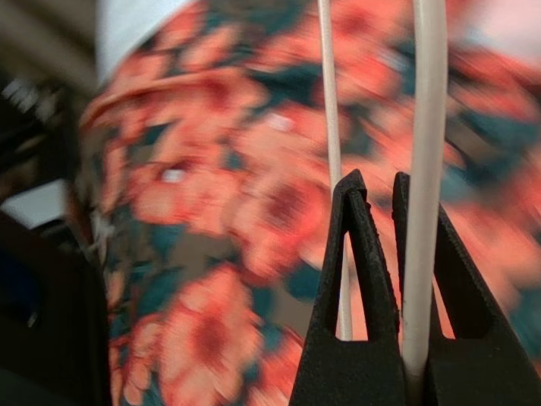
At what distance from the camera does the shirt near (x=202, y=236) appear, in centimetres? about 39.3 centimetres
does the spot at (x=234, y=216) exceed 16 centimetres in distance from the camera yes
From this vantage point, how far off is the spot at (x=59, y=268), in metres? about 0.485 metres
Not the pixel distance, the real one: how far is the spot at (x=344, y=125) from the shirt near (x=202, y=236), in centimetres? about 14.1 centimetres
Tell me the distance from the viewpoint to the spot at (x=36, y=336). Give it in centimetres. about 42.0 centimetres
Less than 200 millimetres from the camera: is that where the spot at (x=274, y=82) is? no
